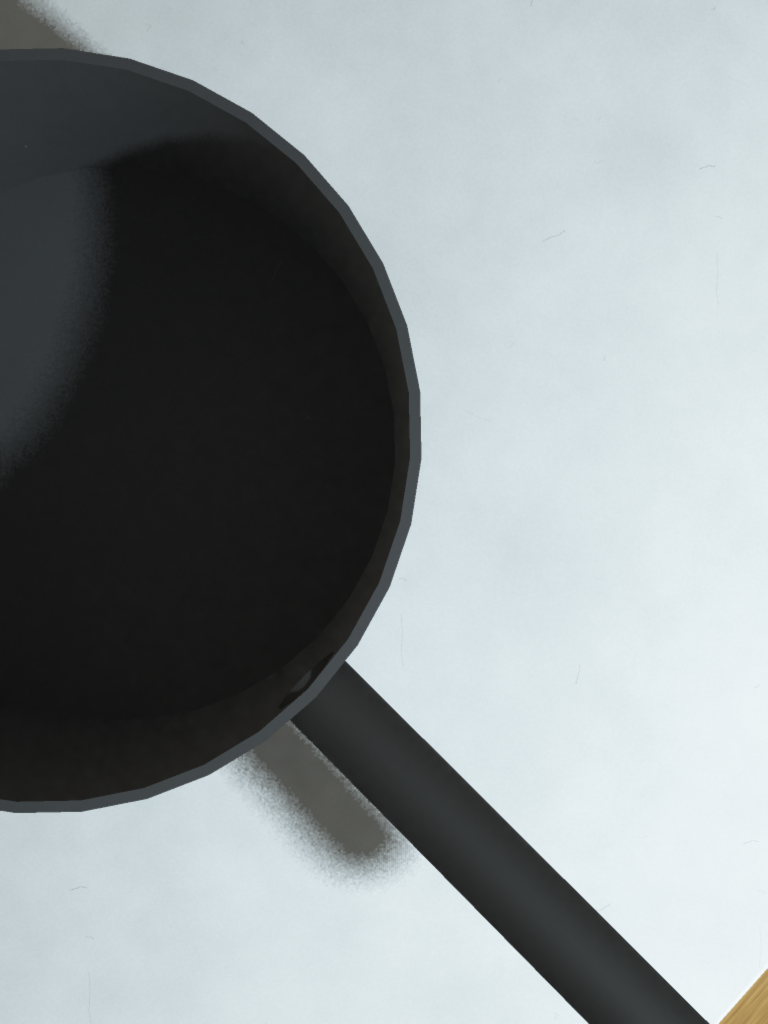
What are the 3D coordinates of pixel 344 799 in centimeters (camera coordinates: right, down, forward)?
(-1.4, 9.9, 48.8)

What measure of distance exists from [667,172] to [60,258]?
8.20 inches

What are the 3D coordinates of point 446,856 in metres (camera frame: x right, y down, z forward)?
(0.016, 0.088, 0.365)

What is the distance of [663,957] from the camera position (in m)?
0.49

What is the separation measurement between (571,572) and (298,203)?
157 millimetres

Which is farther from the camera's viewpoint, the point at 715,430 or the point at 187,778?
the point at 715,430

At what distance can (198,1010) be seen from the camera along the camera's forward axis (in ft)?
1.61

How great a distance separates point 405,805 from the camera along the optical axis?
36.7 cm

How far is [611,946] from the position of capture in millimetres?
359

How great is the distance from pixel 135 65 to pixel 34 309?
0.13m

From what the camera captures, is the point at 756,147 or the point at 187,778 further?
the point at 756,147

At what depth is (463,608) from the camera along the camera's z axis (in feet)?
1.60

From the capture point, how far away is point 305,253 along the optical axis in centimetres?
48.1

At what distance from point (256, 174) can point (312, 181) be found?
0.213 ft

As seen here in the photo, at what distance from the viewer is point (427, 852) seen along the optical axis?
0.37 metres

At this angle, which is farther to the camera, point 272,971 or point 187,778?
point 272,971

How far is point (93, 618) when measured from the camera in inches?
19.02

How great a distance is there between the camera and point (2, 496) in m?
0.48

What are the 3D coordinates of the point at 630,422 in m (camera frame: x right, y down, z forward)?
(0.084, -0.031, 0.486)

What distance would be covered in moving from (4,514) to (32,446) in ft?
0.08

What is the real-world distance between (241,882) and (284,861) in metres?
0.02
